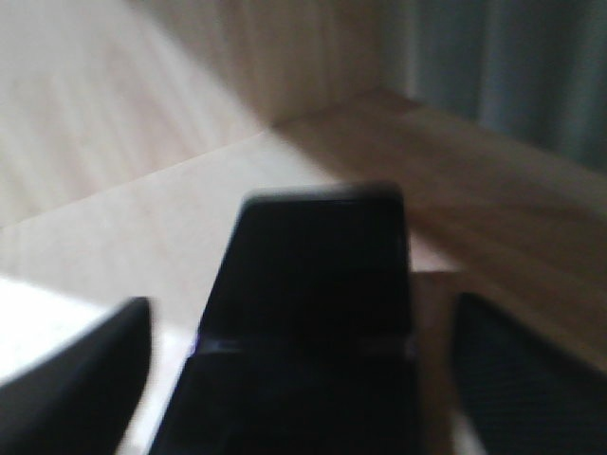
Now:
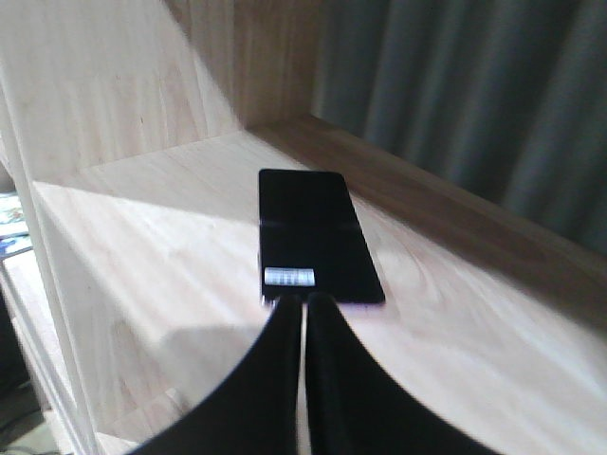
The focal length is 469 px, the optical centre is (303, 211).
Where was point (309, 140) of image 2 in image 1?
[368, 134]
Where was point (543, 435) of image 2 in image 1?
out of view
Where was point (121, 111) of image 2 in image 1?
[39, 134]
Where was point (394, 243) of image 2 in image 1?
hidden
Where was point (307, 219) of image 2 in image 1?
[298, 324]
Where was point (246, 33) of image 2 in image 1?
out of view
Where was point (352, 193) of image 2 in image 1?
[421, 242]
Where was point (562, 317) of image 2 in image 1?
out of view
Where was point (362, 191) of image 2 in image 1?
[445, 233]
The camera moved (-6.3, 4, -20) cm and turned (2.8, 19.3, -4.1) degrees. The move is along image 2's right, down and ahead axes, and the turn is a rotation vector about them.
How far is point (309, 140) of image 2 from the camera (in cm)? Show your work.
Same point in image 1: (368, 134)
Lens distortion: small
Without the rotation = (368, 134) rotated by (-2.8, -19.3, 4.1) degrees = (213, 156)
Shift in x = 213 - 309 = -96 px
Pixels from centre = 213 - 303 = -90 px
Depth = (focal length * move right - pixels from centre * move ahead) / shift = (469 * (-6.3) - (-90) * (-20)) / (-96) = (-2954.7 - 1800) / (-96) = -4754.7 / (-96) = 49.5 cm
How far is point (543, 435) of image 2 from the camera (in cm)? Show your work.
Same point in image 1: out of view, so can't triangulate
Depth ~ 22.9 cm
